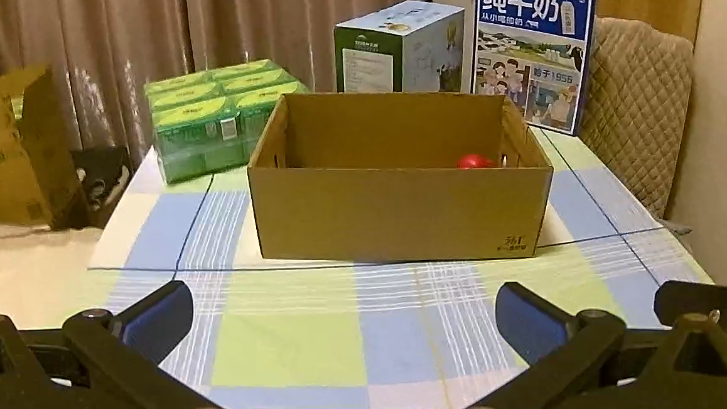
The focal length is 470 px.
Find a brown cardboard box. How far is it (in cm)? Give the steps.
Location: (348, 176)
Opposite edges: (248, 177), (550, 177)
Apparent span = 550 - 248 = 302 px
True span ≈ 32.9 cm
Depth = focal length · true span / apparent span = 470 · 32.9 / 302 = 51.2 cm
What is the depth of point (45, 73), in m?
1.12
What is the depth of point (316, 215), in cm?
52.0
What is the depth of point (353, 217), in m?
0.52
